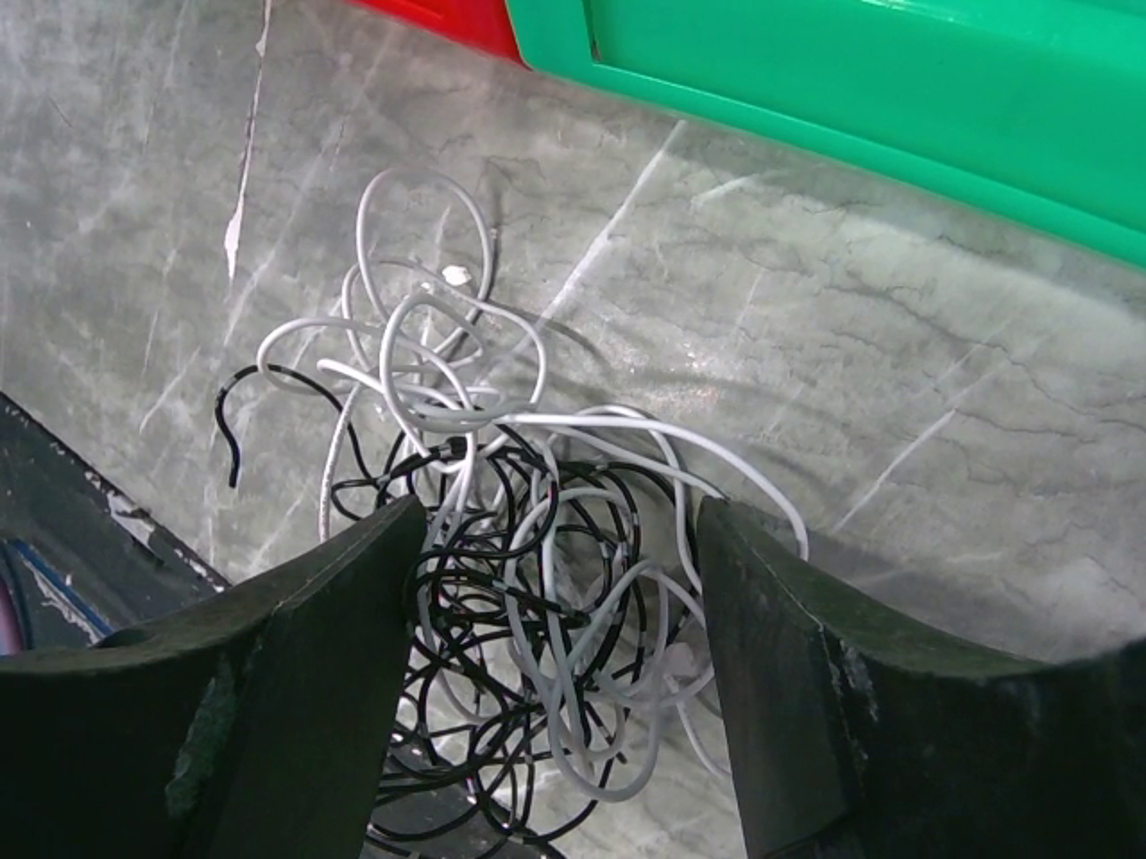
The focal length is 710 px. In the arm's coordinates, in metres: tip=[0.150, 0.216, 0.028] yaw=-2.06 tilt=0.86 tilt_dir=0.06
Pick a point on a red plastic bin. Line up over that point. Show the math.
Red plastic bin: pixel (459, 25)
Spot straight below the gripper: (563, 513)
Gap right in the picture ≈ -0.012 m
Gap up in the picture ≈ 0.093 m
Picture right, in the arm's axes = (cos(yaw), sin(yaw)) = (cos(-2.06), sin(-2.06)) = (-0.470, -0.883)
Picture up, in the arm's axes = (-sin(yaw), cos(yaw)) = (0.883, -0.470)
Move = gap right * picture right + gap up * picture up = -0.012 * (-0.470, -0.883) + 0.093 * (0.883, -0.470) = (0.088, -0.033) m
New position = tip + move = (0.150, 0.216) + (0.088, -0.033) = (0.238, 0.183) m
Length of the move = sqrt(0.088^2 + (-0.033)^2) = 0.094 m
Lined up already (within 0.02 m)? 0.094 >= 0.02, so no
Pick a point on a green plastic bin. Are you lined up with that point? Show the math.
Green plastic bin: pixel (1005, 106)
Spot straight below the gripper: (563, 513)
Gap right in the picture ≈ 0.076 m
Gap up in the picture ≈ 0.066 m
Picture right, in the arm's axes = (cos(yaw), sin(yaw)) = (cos(-2.06), sin(-2.06)) = (-0.470, -0.883)
Picture up, in the arm's axes = (-sin(yaw), cos(yaw)) = (0.883, -0.470)
Move = gap right * picture right + gap up * picture up = 0.076 * (-0.470, -0.883) + 0.066 * (0.883, -0.470) = (0.023, -0.098) m
New position = tip + move = (0.150, 0.216) + (0.023, -0.098) = (0.173, 0.118) m
Length of the move = sqrt(0.023^2 + (-0.098)^2) = 0.101 m
Lined up (within 0.02 m)? 0.101 >= 0.02, so no
